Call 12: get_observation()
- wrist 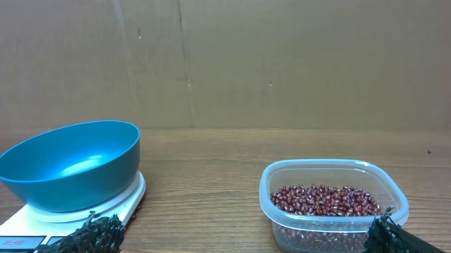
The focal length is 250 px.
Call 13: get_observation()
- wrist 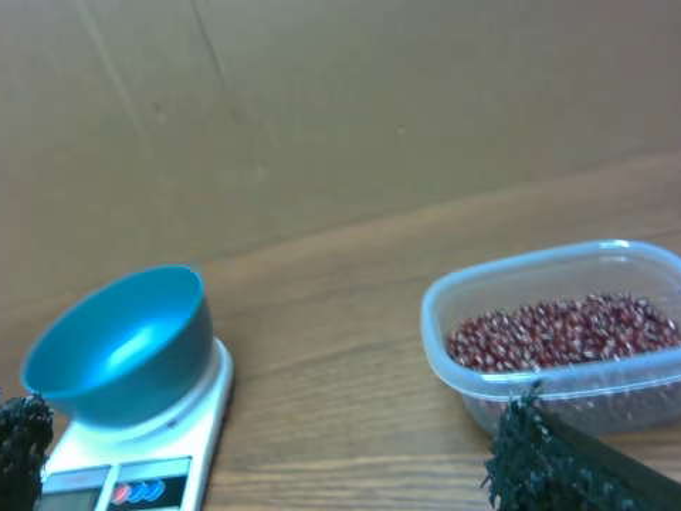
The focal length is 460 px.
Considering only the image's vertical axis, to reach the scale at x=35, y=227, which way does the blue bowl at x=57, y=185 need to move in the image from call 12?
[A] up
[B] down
B
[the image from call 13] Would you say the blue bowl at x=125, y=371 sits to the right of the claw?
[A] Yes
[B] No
B
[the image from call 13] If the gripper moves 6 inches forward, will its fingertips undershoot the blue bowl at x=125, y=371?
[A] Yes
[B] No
A
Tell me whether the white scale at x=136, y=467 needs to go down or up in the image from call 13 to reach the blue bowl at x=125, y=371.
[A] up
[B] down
A
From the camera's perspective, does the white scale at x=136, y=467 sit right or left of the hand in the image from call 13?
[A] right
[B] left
B
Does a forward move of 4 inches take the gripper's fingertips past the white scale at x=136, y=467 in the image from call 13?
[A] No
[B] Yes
A
